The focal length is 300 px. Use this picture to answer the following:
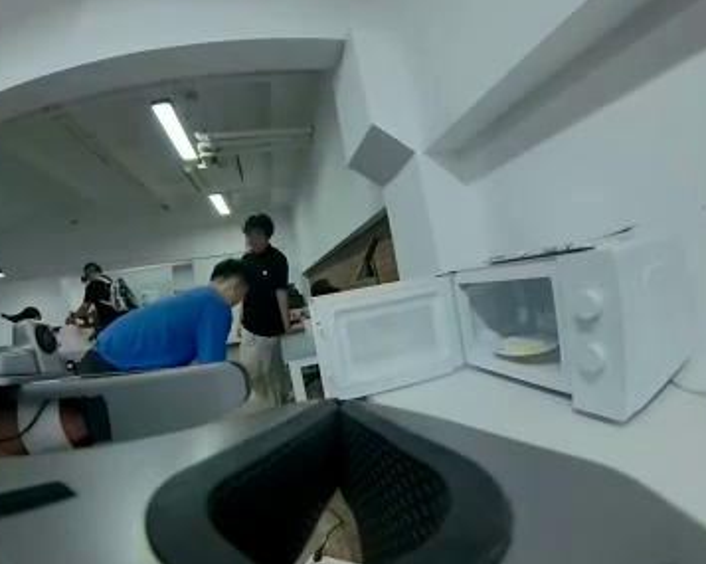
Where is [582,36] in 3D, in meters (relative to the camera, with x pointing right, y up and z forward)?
(0.537, 0.550, 0.460)

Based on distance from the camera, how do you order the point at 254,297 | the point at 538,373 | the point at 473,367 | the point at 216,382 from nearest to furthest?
the point at 216,382
the point at 538,373
the point at 473,367
the point at 254,297

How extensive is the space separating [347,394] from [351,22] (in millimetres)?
1503

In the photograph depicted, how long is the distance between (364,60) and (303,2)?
1.712 ft

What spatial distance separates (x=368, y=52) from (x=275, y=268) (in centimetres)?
150.2

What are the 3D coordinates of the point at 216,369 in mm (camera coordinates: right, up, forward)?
(-60, -39, 124)

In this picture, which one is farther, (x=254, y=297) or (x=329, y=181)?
(x=329, y=181)

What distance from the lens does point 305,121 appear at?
11.219 feet

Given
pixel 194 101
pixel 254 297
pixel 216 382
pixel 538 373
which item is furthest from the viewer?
pixel 194 101

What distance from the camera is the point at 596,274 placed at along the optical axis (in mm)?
345

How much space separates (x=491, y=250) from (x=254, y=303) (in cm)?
154.1

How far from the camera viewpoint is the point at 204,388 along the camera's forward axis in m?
0.12

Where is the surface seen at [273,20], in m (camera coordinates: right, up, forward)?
(-0.365, 1.204, 1.072)

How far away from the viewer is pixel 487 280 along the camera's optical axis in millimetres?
625

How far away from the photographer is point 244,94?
2.78 m

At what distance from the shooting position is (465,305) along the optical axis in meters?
0.74

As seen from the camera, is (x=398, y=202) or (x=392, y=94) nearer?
(x=392, y=94)

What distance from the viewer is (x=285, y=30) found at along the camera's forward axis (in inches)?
42.72

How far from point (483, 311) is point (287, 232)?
5.08 metres

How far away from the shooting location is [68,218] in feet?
14.54

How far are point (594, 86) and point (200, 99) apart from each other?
3.44 m

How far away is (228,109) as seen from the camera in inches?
117.45
